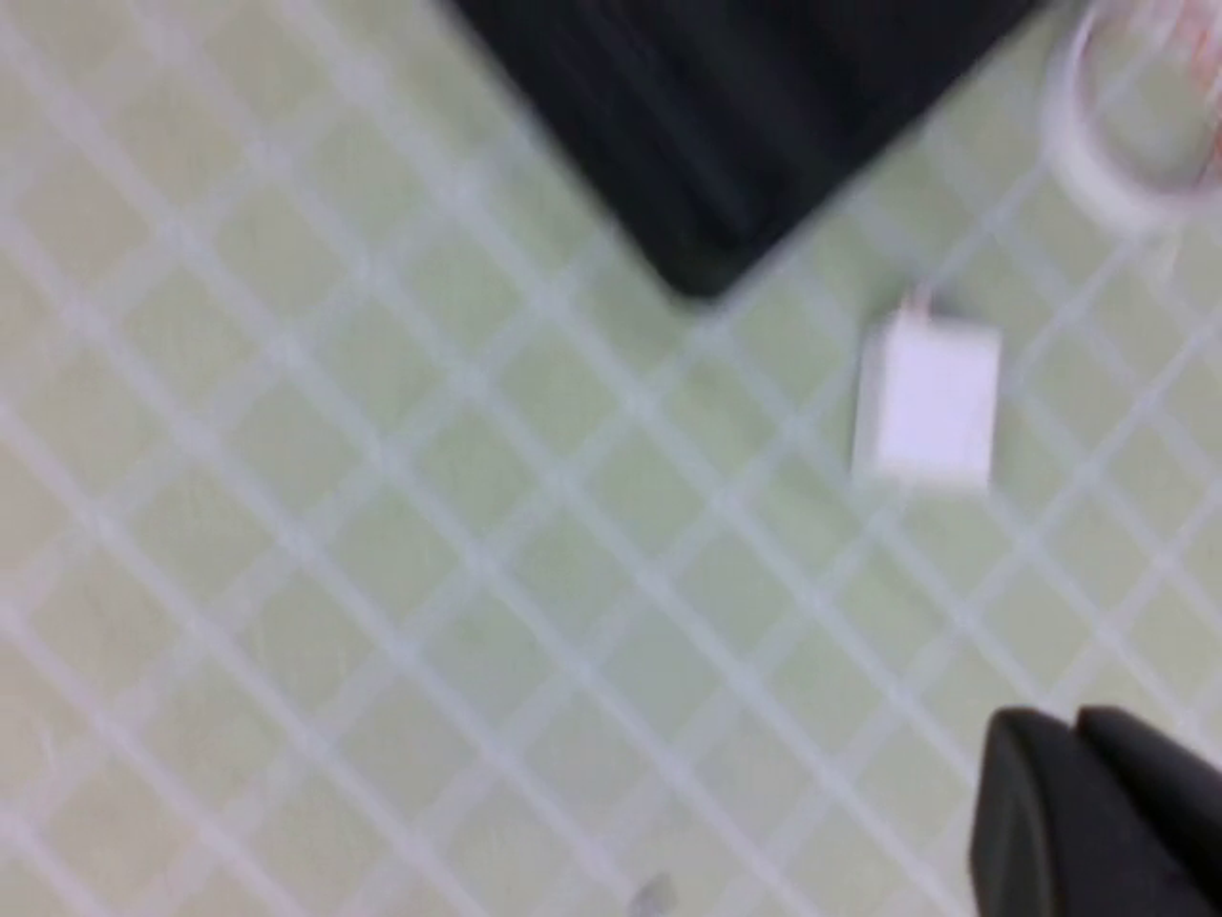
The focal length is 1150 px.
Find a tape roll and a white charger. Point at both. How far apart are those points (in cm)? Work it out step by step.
Tape roll: pixel (1127, 115), depth ~ 49.1 cm
White charger: pixel (928, 405), depth ~ 42.4 cm
Gap across the image ~ 16.2 cm
Depth gap = 49.1 - 42.4 = 6.7 cm
Distance = sqrt(gap across the image**2 + depth gap**2) = sqrt(16.2**2 + 6.7**2) = 17.5 cm
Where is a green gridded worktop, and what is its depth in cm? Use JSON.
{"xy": [382, 572], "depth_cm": 39.7}
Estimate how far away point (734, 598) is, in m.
0.427
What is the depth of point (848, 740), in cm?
43.2
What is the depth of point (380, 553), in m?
0.397
